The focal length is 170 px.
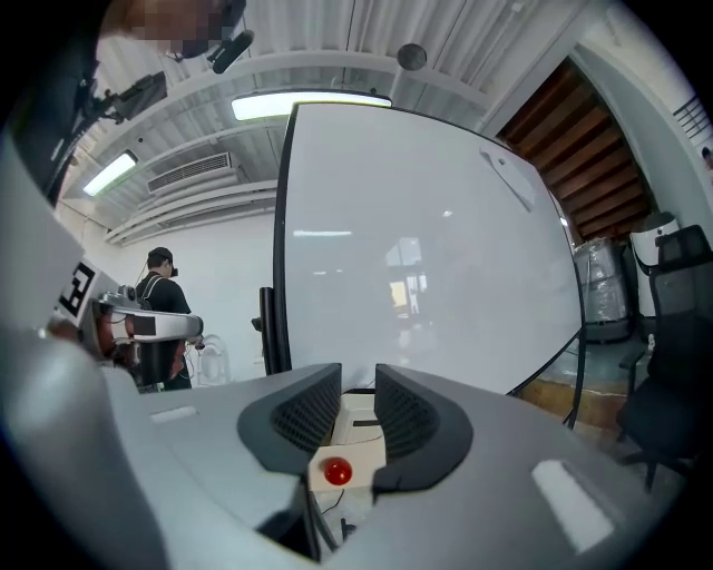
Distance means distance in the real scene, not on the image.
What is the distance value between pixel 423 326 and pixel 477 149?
66.5 centimetres

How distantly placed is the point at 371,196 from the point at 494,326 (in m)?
0.39

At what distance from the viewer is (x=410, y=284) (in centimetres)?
29.7

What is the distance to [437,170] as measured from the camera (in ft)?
1.21

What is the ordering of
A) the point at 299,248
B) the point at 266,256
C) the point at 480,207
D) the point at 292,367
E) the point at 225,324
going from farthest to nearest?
1. the point at 266,256
2. the point at 225,324
3. the point at 480,207
4. the point at 299,248
5. the point at 292,367

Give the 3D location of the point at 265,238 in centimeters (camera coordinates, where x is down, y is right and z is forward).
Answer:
(-62.8, -129.2, 213.4)

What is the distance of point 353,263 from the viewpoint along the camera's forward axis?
0.937ft

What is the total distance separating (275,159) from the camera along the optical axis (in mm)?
1757

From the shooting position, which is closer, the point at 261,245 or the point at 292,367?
the point at 292,367

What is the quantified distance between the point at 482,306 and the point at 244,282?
2.38 m

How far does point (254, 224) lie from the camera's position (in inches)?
84.33

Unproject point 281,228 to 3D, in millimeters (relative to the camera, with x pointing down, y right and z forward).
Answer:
(-97, -136, 274)

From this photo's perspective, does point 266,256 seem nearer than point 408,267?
No

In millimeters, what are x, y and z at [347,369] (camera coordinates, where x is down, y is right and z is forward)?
(137, -18, 252)

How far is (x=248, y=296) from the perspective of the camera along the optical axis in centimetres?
189.9

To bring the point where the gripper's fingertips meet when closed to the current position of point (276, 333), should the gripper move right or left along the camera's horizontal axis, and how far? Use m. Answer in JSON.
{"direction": "left", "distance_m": 0.120}

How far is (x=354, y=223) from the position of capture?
0.30 m

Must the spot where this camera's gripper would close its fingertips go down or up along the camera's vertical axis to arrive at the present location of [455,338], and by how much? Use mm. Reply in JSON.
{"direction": "down", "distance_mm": 55}

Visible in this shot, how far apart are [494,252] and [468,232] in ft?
0.30

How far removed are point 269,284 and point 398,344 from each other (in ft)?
6.94

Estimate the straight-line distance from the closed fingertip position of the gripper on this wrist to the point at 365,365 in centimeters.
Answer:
17.3

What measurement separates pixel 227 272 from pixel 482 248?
101.46 inches

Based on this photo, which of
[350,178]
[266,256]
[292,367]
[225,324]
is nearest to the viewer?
[292,367]

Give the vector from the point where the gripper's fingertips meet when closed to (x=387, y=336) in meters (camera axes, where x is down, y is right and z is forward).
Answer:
(0.036, 0.055, 0.167)

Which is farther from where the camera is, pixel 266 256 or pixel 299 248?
pixel 266 256

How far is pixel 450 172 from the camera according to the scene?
37.8 centimetres

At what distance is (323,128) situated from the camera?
0.34m
